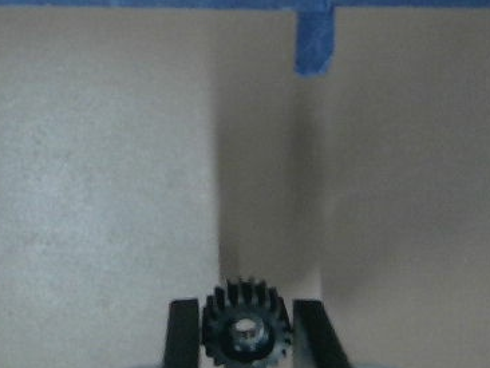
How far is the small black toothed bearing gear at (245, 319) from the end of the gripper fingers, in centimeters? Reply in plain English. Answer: The distance separating the small black toothed bearing gear at (245, 319) from the fingertips is 1.3 centimeters.
